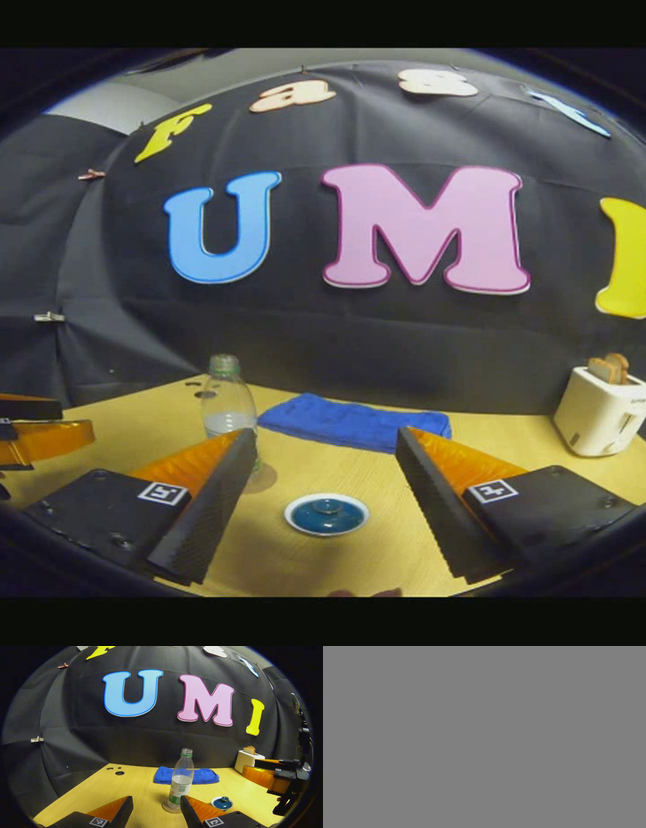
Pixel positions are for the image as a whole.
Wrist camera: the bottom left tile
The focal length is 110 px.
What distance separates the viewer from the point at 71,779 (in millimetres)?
479

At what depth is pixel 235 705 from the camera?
20.54 inches

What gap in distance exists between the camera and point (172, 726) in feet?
1.807

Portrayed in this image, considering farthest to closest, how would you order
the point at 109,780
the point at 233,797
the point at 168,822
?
1. the point at 109,780
2. the point at 233,797
3. the point at 168,822

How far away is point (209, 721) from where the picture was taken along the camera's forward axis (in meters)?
0.547

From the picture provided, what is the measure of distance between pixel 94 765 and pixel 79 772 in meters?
0.155

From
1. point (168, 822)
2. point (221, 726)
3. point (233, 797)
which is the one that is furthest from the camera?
point (221, 726)

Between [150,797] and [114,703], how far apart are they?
0.536 metres

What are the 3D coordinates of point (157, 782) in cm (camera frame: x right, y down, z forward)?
(-1.8, 24.2, 45.7)

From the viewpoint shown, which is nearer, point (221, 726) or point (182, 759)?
point (182, 759)

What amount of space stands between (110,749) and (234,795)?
735 millimetres

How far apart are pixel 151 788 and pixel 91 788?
0.897ft

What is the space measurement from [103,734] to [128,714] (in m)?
0.206

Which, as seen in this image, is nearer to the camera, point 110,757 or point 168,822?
point 168,822

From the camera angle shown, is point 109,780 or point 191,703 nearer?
point 109,780

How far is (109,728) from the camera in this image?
54.7 cm

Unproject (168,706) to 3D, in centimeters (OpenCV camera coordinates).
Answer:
(4.0, -17.7, 52.4)

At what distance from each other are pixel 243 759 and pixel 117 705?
86.4 centimetres

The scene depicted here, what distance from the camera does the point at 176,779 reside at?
0.262m

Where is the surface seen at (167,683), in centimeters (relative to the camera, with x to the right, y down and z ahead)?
(3.5, -32.3, 49.6)

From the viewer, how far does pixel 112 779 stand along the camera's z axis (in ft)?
1.485

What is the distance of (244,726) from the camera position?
0.550 metres

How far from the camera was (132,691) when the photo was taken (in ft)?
1.622
